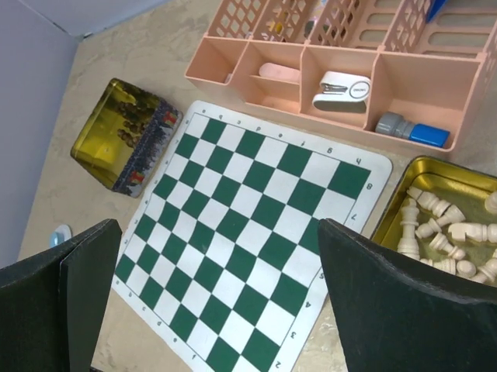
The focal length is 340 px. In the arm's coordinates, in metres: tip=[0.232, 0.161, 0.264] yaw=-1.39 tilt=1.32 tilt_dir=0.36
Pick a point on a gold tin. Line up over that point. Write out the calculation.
Gold tin: at (460, 185)
Spot straight below the gripper: (358, 279)
Gap right in the image ≈ 0.106 m
Gap up in the image ≈ 0.080 m
Image right, in the arm's axes = (cos(yaw), sin(yaw)) = (cos(-1.39), sin(-1.39)) = (0.180, -0.984)
Image up, in the arm's axes = (-sin(yaw), cos(yaw)) = (0.984, 0.180)
Move = gap right * image right + gap up * image up = 0.106 * (0.180, -0.984) + 0.080 * (0.984, 0.180) = (0.098, -0.090) m
Target = tip + move = (0.232, 0.161) + (0.098, -0.090) = (0.330, 0.071) m
Length of the move = sqrt(0.098^2 + (-0.090)^2) = 0.133 m
Lined up already (within 0.02 m)? 0.133 >= 0.02, so no
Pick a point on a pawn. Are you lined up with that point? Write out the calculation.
Pawn: at (440, 244)
Spot straight below the gripper: (358, 279)
Gap right in the image ≈ 0.079 m
Gap up in the image ≈ 0.024 m
Image right, in the arm's axes = (cos(yaw), sin(yaw)) = (cos(-1.39), sin(-1.39)) = (0.180, -0.984)
Image up, in the arm's axes = (-sin(yaw), cos(yaw)) = (0.984, 0.180)
Move = gap right * image right + gap up * image up = 0.079 * (0.180, -0.984) + 0.024 * (0.984, 0.180) = (0.038, -0.073) m
Target = tip + move = (0.232, 0.161) + (0.038, -0.073) = (0.270, 0.088) m
Length of the move = sqrt(0.038^2 + (-0.073)^2) = 0.082 m
Lined up (within 0.02 m)? 0.082 >= 0.02, so no
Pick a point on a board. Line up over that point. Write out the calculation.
Board: at (220, 278)
Spot straight below the gripper: (358, 279)
Gap right in the image ≈ -0.171 m
Gap up in the image ≈ 0.012 m
Image right, in the arm's axes = (cos(yaw), sin(yaw)) = (cos(-1.39), sin(-1.39)) = (0.180, -0.984)
Image up, in the arm's axes = (-sin(yaw), cos(yaw)) = (0.984, 0.180)
Move = gap right * image right + gap up * image up = -0.171 * (0.180, -0.984) + 0.012 * (0.984, 0.180) = (-0.019, 0.170) m
Target = tip + move = (0.232, 0.161) + (-0.019, 0.170) = (0.213, 0.331) m
Length of the move = sqrt((-0.019)^2 + 0.170^2) = 0.171 m
Lined up already (within 0.02 m)? 0.171 >= 0.02, so no
